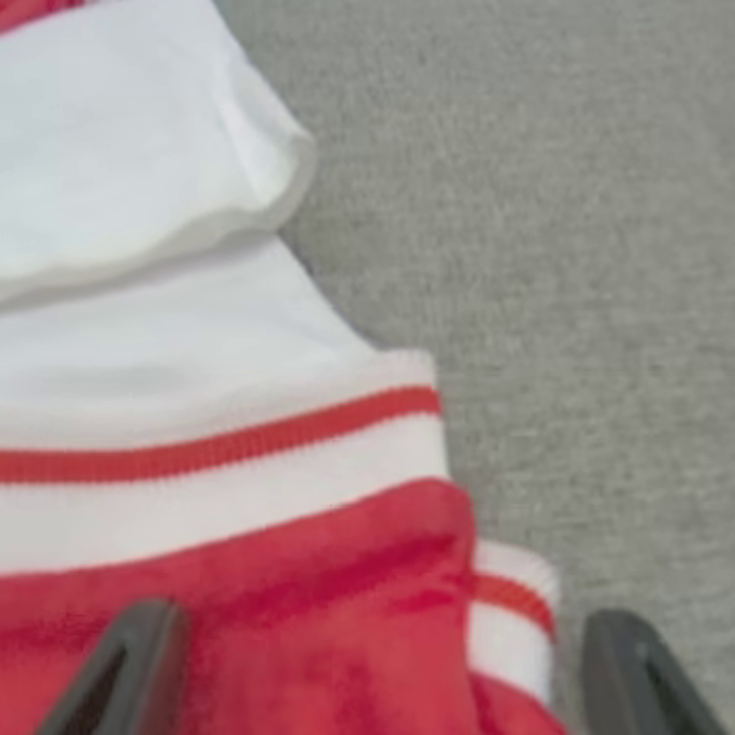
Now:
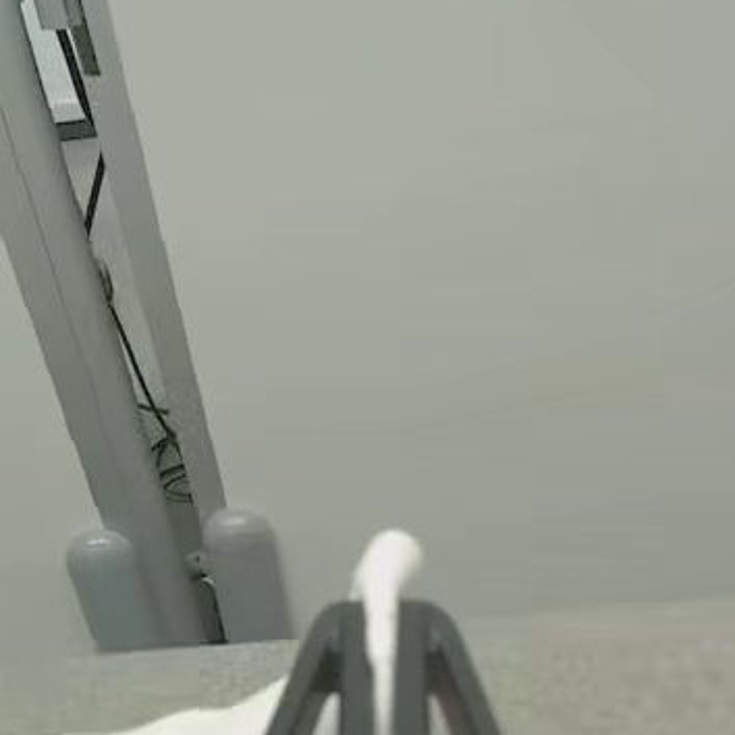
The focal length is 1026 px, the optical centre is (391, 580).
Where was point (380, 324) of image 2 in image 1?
out of view
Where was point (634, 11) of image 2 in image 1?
out of view
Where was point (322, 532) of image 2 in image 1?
hidden
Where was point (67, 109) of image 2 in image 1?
out of view
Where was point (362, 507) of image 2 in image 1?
hidden
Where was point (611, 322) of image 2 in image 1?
out of view
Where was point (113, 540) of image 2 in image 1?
out of view
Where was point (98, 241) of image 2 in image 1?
out of view
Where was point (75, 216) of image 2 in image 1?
out of view
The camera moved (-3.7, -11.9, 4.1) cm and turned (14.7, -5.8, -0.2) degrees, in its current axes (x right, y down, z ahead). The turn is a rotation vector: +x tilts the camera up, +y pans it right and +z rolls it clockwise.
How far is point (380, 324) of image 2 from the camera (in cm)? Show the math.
In image 1: out of view, so can't triangulate
Depth by eye ≈ 51.8 cm
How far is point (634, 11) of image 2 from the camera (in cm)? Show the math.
In image 1: out of view, so can't triangulate
Depth by eye ≈ 43.8 cm
